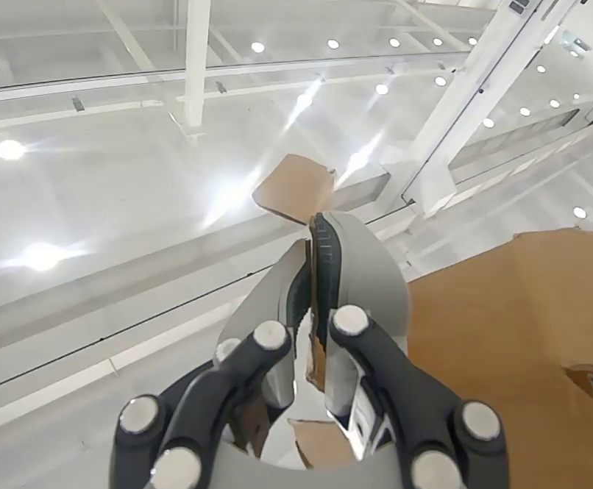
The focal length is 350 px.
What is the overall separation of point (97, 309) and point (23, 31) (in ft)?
10.88

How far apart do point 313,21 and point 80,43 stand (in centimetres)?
338.2

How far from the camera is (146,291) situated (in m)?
4.13

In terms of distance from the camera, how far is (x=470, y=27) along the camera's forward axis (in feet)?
20.28

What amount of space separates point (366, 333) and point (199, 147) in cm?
465.8

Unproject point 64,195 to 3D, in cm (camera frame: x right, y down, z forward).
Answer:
(-246.5, -52.5, 377.5)

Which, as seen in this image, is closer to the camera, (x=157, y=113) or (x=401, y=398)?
(x=401, y=398)

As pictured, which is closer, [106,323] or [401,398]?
[401,398]

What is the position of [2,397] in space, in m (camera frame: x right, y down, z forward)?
(-2.816, 1.478, 3.311)

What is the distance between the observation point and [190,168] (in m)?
4.32

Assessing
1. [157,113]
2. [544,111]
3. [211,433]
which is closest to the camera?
[211,433]

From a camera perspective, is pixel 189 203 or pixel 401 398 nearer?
pixel 401 398

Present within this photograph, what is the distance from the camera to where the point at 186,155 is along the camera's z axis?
14.222 ft

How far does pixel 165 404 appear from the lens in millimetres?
77

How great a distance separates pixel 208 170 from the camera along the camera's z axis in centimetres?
439.3

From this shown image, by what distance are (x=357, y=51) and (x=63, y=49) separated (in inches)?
165.92

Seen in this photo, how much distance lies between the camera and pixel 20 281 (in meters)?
3.54

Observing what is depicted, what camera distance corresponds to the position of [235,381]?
0.08 metres

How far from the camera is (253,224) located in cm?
450.1

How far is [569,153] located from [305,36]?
5.19m

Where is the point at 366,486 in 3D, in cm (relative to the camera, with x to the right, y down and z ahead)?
(1.2, 4.0, 5.8)

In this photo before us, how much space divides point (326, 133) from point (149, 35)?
8.835ft

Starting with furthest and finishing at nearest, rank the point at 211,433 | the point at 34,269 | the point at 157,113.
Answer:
the point at 157,113, the point at 34,269, the point at 211,433
